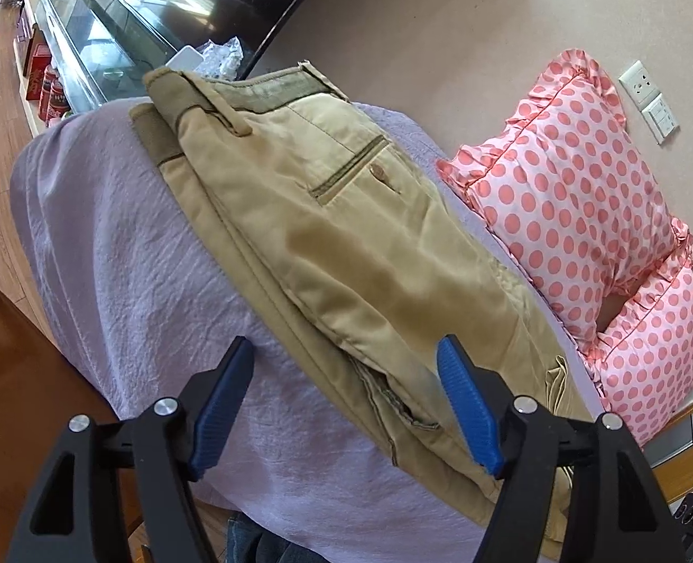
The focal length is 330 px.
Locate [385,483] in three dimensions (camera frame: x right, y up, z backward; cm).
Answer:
(1.8, -9.8, -13.5)

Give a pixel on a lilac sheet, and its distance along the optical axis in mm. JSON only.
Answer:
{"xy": [136, 285], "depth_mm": 130}

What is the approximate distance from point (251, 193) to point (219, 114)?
0.051m

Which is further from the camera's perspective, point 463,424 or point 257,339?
point 257,339

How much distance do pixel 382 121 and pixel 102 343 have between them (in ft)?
1.282

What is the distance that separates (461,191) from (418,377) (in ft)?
1.290

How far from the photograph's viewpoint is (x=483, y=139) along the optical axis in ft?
1.900

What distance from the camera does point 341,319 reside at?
0.106 m

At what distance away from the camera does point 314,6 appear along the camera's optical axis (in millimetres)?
555

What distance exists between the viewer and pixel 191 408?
7.4cm

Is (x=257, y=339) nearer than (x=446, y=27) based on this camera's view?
Yes

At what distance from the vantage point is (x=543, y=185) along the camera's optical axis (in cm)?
42.3

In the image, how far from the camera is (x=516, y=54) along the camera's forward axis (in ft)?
1.528

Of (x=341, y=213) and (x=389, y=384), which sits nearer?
(x=389, y=384)

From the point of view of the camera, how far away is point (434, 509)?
13.3 cm

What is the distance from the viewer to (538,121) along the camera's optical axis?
44.3 cm

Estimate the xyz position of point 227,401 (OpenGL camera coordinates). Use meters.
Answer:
(-0.035, -0.036, -0.087)

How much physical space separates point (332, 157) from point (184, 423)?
152mm
